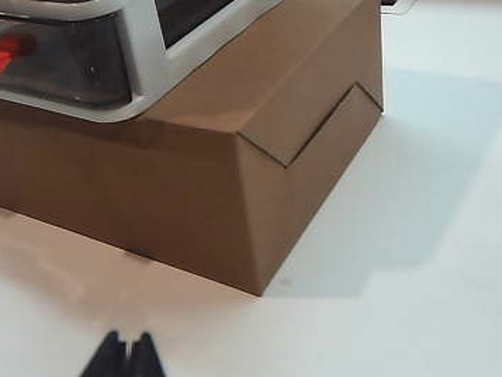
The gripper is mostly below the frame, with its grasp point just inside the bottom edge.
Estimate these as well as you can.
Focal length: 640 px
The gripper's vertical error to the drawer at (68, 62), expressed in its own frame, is 48 millimeters down.
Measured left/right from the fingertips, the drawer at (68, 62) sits 50 millimeters left.
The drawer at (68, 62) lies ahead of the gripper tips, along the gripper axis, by 190 millimeters.
